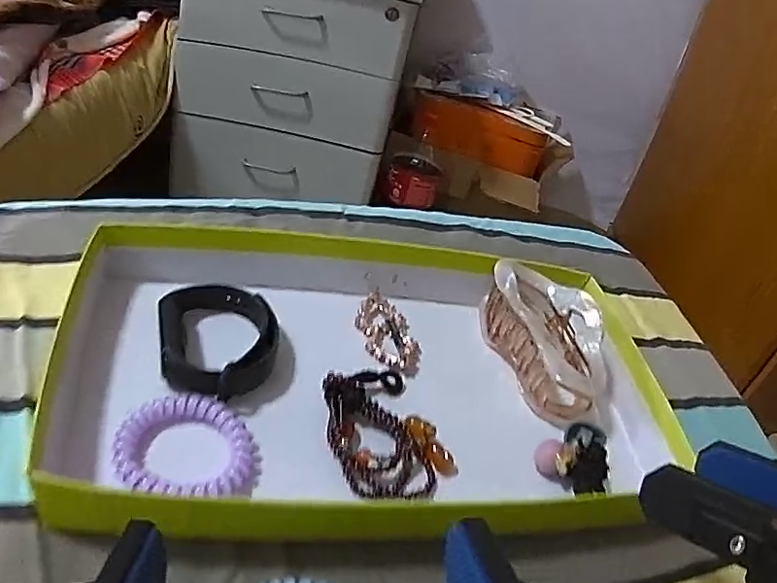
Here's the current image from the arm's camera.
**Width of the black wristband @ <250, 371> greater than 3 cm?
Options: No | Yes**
Yes

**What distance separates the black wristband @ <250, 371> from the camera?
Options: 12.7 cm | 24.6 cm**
24.6 cm

